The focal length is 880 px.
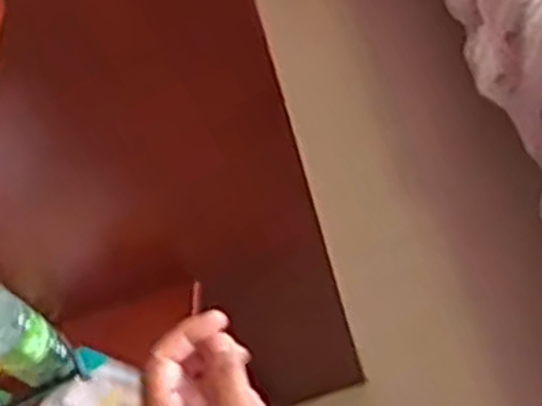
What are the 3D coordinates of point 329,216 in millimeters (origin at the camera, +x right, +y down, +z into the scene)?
(131, 31, 1928)

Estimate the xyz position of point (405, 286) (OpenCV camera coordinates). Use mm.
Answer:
(305, 188, 1952)

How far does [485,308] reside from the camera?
6.375 ft

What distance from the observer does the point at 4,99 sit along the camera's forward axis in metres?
0.878

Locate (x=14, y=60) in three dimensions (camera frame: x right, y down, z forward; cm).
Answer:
(-22.5, -12.6, 86.1)

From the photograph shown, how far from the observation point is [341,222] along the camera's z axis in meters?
1.927

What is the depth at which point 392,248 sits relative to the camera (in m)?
1.926

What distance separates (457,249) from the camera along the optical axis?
192.6 cm

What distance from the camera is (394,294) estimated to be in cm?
196.0

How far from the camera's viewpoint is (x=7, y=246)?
0.925 metres

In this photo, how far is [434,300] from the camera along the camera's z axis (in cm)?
196.2

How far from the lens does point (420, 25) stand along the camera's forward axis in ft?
6.658
